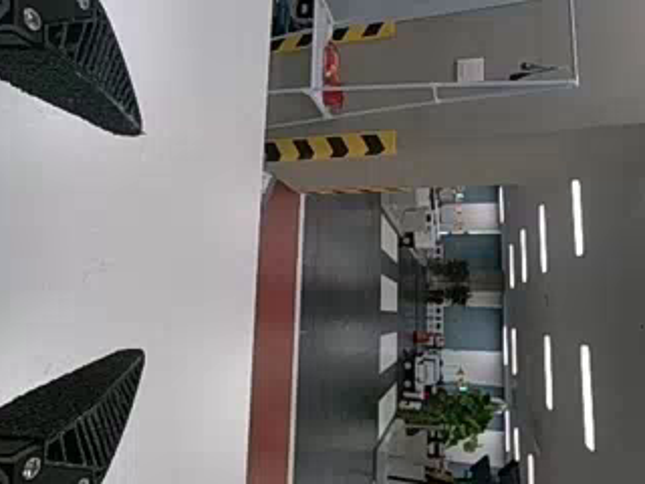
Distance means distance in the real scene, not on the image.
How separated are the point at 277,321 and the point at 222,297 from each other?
233.6 centimetres

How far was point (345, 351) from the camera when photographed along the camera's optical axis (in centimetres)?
458.2

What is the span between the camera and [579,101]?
78.01 inches

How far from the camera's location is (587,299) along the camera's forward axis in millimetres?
5707

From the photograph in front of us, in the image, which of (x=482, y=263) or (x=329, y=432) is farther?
(x=482, y=263)

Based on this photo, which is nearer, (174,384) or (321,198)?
(174,384)

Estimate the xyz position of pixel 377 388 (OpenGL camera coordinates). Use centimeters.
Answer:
(79.9, -212.2, -637.4)

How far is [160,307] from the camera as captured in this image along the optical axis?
1.392 ft

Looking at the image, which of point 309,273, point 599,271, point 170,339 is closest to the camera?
point 170,339

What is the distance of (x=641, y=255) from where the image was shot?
13.118 feet

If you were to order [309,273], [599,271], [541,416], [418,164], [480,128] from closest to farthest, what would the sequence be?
1. [480,128]
2. [418,164]
3. [309,273]
4. [599,271]
5. [541,416]

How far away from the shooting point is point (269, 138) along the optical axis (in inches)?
95.24

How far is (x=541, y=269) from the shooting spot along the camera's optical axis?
28.199ft

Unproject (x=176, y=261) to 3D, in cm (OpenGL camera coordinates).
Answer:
(-15.1, -2.0, -44.8)

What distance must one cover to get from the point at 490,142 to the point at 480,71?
0.357 meters

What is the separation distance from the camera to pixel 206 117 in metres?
0.509

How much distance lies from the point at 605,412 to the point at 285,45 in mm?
5264

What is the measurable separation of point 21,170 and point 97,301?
0.379 ft

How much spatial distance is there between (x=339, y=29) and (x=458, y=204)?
1061.0cm

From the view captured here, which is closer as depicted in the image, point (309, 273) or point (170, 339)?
point (170, 339)

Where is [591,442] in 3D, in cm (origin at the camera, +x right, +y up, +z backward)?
(331.3, -247.3, -541.8)

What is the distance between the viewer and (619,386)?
4600mm

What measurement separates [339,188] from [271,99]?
2.617 ft
